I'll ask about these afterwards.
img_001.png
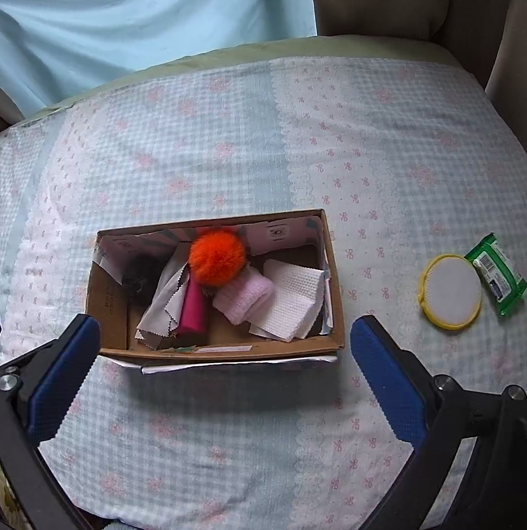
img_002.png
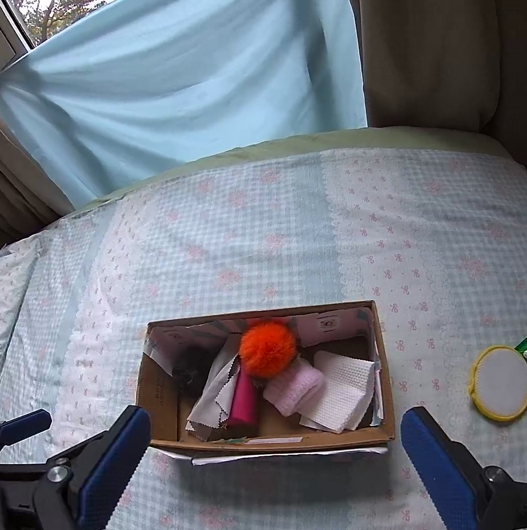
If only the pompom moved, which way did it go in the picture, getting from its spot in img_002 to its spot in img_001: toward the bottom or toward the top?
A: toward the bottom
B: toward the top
B
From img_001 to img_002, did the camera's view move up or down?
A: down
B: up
B
